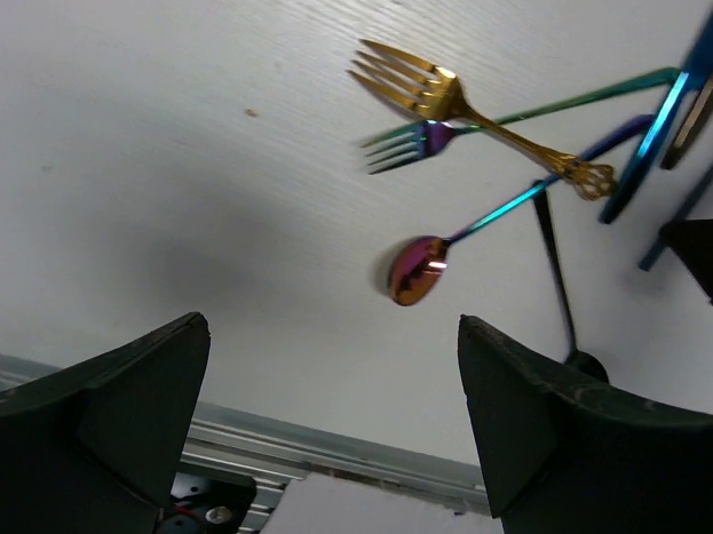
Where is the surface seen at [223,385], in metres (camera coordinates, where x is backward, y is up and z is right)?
(-0.329, -0.088, -0.098)

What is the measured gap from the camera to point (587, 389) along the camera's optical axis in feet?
0.278

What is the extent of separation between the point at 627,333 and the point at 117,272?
393mm

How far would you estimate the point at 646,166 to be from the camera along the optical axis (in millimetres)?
313

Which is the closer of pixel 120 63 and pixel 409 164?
pixel 120 63

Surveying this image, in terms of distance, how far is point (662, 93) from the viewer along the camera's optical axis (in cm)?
29.6

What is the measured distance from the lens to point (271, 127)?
10.38 inches

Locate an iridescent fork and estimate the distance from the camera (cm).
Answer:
(411, 142), 27.9 cm

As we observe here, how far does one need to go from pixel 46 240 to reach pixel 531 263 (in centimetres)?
32.4

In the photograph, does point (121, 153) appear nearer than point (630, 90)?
Yes

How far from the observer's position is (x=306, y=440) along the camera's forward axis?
1.223 ft

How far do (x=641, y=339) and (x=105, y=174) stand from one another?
16.60 inches

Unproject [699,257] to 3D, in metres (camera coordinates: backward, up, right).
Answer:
(-0.309, 0.006, 0.235)

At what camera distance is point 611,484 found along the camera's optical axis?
62 millimetres

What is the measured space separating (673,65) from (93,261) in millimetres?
388

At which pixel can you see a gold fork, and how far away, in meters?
(448, 93), 0.264 meters

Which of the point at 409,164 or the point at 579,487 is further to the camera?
the point at 409,164

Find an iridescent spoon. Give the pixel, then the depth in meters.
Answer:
[416,270], 0.293 meters

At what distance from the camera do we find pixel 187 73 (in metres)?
0.245

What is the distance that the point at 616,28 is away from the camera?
0.902ft
